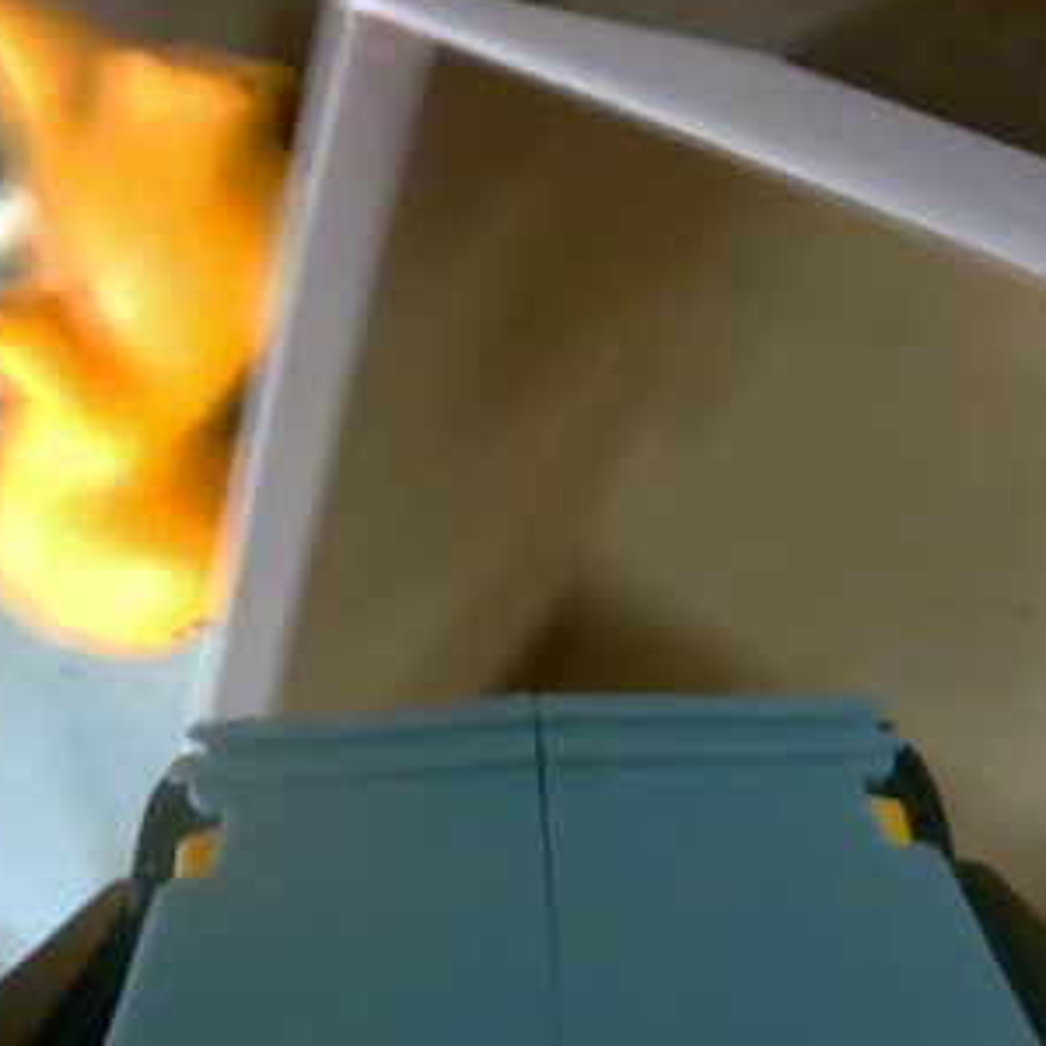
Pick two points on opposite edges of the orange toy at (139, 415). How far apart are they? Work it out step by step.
Physical size ~ 13.8 cm
Opposite edges: (93, 24), (167, 646)
Size in pixels = sqrt((167 - 93)**2 + (646 - 24)**2) = 626 px
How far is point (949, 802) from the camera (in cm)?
20.4
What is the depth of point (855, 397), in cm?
19.6
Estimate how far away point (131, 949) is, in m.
0.080
